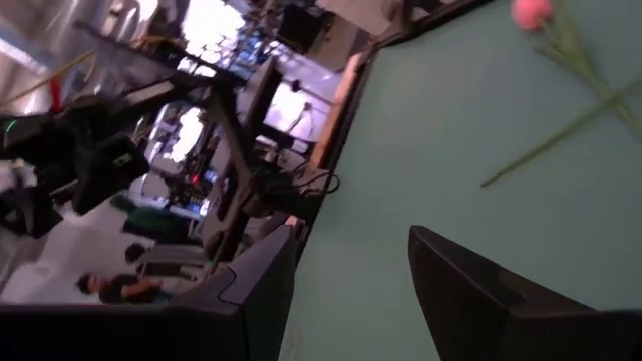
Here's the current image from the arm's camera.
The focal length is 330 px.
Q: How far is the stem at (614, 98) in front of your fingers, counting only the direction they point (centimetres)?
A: 18.2 cm.
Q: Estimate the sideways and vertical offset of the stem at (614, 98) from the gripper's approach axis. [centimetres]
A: 23.2 cm to the right / 2.6 cm up.
